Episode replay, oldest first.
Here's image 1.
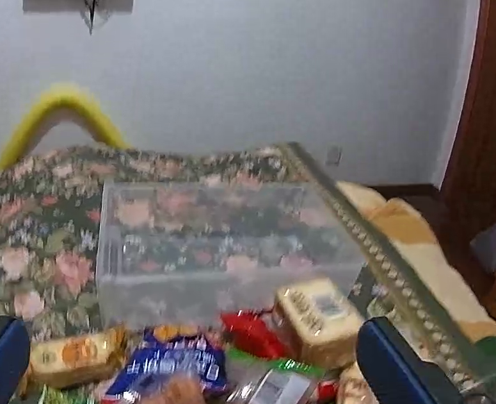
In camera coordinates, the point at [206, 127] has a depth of 1627 millimeters.
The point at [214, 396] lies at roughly 251 millimeters from the camera.
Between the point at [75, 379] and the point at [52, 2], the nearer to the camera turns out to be the point at [75, 379].
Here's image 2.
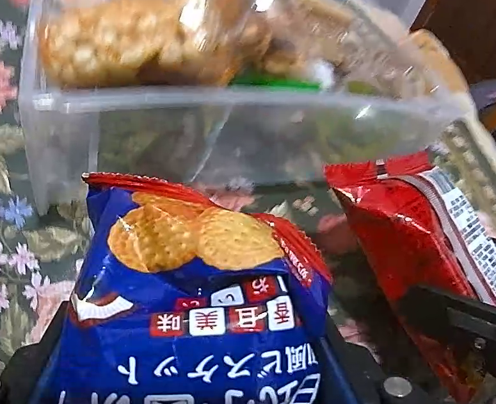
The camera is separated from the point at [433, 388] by 168 millimeters.
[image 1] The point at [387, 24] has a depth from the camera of 1733 millimeters.
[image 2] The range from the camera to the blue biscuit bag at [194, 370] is 75 millimeters.
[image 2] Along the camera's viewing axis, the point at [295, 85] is 193 millimeters out.
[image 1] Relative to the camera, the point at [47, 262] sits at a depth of 388 millimeters.
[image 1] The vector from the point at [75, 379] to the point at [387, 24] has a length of 1971 millimeters.
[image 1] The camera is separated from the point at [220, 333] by 352 millimeters.
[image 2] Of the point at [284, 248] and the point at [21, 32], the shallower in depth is the point at [284, 248].
